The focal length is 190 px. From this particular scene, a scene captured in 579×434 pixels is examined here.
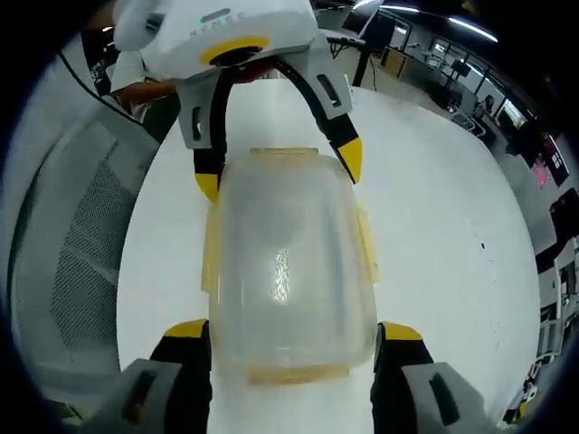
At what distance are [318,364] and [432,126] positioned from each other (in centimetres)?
62.8

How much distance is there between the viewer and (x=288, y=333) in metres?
0.137

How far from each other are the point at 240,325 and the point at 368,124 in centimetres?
39.9

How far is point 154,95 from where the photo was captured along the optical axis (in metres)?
0.471

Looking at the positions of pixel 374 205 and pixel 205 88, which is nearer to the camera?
pixel 205 88

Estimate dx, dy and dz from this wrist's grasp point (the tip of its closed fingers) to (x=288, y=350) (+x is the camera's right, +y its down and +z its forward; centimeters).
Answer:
(-1.4, 3.9, 0.0)

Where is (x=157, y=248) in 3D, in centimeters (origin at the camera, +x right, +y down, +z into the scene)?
(-16.2, 2.2, 19.0)

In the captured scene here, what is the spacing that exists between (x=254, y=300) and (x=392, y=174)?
0.872 ft

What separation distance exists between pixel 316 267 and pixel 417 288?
0.143 meters

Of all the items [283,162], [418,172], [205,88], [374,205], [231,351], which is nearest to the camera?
[205,88]

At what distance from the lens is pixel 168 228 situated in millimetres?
202

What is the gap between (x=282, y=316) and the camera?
0.145m

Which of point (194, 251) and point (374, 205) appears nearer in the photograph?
point (194, 251)

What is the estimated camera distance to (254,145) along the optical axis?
26.6cm

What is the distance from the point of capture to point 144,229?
19.8 cm

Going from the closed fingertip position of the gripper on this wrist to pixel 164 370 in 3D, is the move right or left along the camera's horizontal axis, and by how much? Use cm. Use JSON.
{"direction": "left", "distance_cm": 6.0}

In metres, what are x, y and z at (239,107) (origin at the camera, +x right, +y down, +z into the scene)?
(-0.105, -0.249, 0.317)

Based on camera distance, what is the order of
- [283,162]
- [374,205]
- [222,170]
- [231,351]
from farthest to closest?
1. [374,205]
2. [283,162]
3. [222,170]
4. [231,351]

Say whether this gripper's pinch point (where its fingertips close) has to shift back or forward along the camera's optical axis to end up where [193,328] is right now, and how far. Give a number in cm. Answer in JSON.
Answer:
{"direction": "back", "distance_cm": 4.3}

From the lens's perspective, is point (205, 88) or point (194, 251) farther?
point (194, 251)

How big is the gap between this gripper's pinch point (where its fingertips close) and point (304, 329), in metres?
0.027

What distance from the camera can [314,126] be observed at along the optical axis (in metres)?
0.298

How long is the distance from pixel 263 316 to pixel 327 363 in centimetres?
6.5

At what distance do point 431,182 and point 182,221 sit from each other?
39.9 cm

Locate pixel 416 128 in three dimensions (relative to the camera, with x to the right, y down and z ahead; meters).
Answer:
(0.313, -0.254, 0.350)

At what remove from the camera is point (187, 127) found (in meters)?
0.119

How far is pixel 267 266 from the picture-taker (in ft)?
0.528
